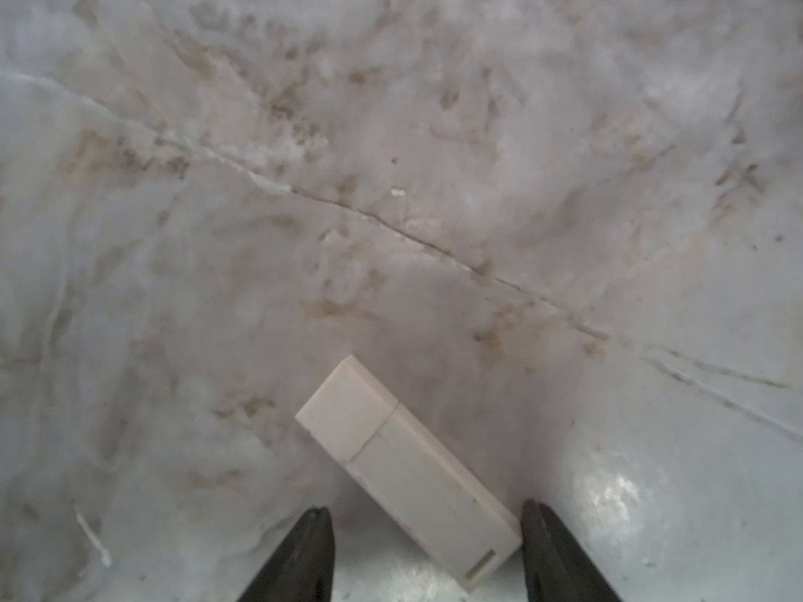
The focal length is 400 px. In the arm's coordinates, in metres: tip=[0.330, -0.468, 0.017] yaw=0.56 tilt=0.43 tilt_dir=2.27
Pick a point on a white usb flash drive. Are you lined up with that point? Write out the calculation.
White usb flash drive: pixel (402, 467)
Spot straight below the gripper: (430, 521)
Error right in the image ≈ -0.006 m
Error up in the image ≈ 0.015 m
Image right, in the arm's axes = (cos(yaw), sin(yaw)) = (cos(0.56), sin(0.56)) = (0.847, 0.531)
Image up, in the arm's axes = (-sin(yaw), cos(yaw)) = (-0.531, 0.847)
Move = error right × image right + error up × image up = -0.006 × (0.847, 0.531) + 0.015 × (-0.531, 0.847) = (-0.013, 0.010) m
Goal = tip + move = (0.330, -0.468) + (-0.013, 0.010) = (0.317, -0.458) m
Distance to move = √((-0.013)² + 0.010²) = 0.016 m
Lined up (within 0.02 m)? 0.016 < 0.02, so yes
